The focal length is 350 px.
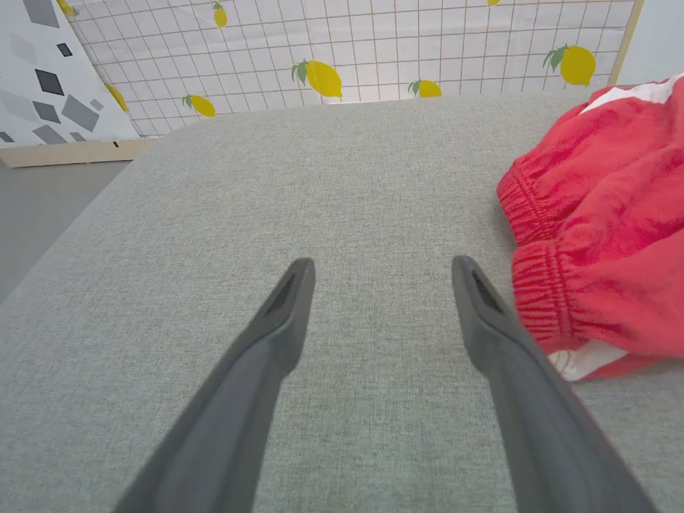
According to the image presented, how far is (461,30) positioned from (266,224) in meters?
0.728

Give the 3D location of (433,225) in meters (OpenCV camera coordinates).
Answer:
(0.057, -0.020, 0.213)

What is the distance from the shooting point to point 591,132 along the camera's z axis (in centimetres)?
20.5

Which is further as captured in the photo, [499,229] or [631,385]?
[499,229]

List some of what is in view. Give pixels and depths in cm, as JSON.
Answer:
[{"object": "panel", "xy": [372, 49], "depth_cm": 76.3}]

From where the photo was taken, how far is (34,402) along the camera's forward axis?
0.188 meters

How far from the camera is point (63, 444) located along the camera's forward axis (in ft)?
0.557

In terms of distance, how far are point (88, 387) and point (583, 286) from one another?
235 millimetres

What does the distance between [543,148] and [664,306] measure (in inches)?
4.48

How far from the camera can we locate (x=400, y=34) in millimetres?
732

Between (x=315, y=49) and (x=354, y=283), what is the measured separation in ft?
2.522

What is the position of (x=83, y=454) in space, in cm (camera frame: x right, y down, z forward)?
(-11.8, 9.0, 16.5)

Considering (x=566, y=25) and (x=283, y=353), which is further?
(x=566, y=25)

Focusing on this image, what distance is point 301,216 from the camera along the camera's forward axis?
0.241 meters

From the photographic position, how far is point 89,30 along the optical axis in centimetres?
81.9

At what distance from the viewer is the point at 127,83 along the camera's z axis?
0.910m

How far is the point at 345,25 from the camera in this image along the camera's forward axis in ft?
2.409

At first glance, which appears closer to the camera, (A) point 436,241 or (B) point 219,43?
(A) point 436,241
